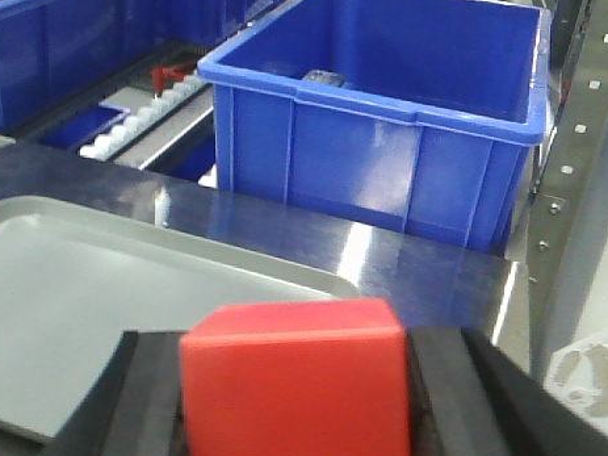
Prompt: Do you have the red block in sight?
Response: Yep.

Prompt: I'm wondering how far the surface at x=130, y=326 is from the surface at x=553, y=125. Report lengths in inches.
Response: 24.9

Prompt: At which pixel can you see a blue bin, and how far away, in inches? Don't guess: give 'skip' if it isn't shown.
Response: x=377, y=103, 25.6 inches

Prompt: Judging from the image, how far is the surface at x=34, y=452 from the tray @ x=50, y=301, in inches? Don't guess: give 'skip' if it isn't shown.
Response: 6.0

